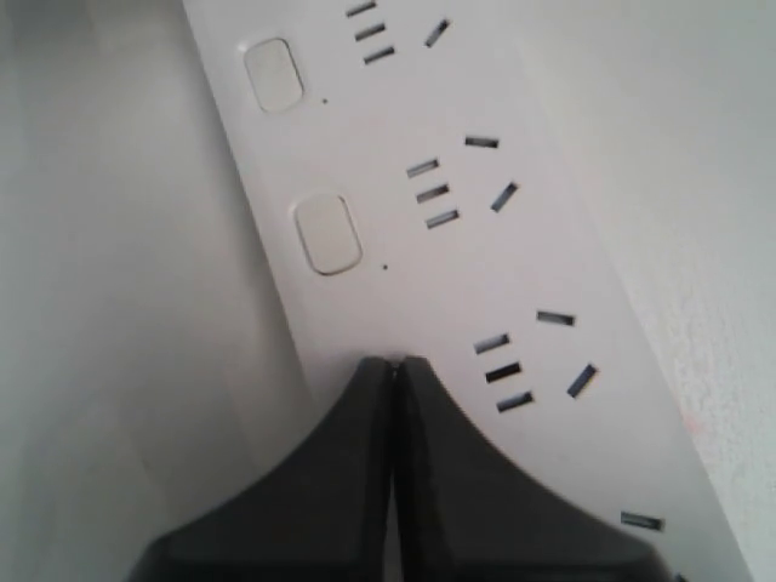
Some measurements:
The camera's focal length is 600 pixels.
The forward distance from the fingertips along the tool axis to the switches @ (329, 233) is 1.2 inches.
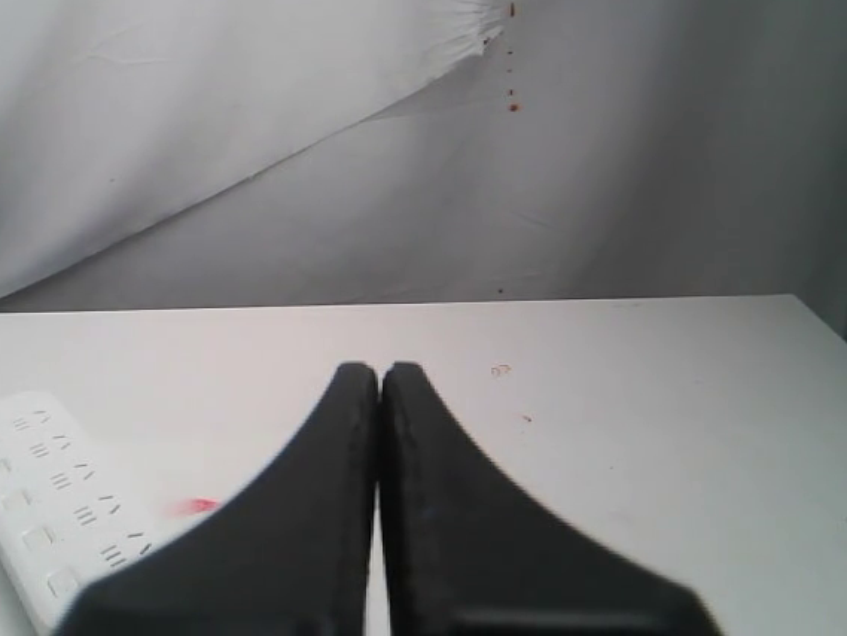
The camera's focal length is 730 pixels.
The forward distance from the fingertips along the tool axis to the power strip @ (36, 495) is 9.9 inches.
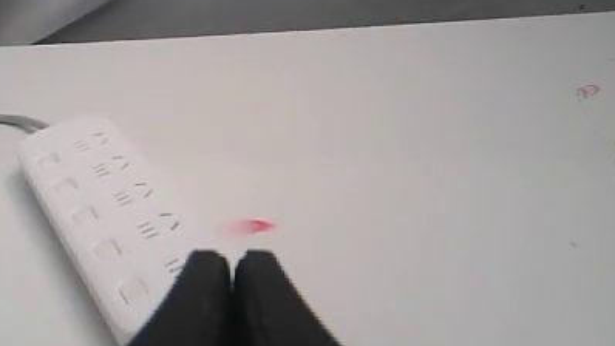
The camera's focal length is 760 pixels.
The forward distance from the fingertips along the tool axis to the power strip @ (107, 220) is 12.0 inches.
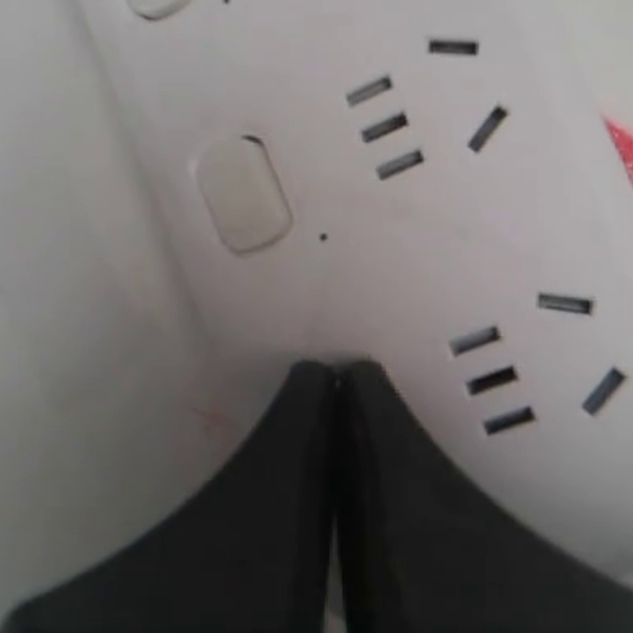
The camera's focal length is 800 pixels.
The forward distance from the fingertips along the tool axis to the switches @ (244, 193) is 1.2 inches.
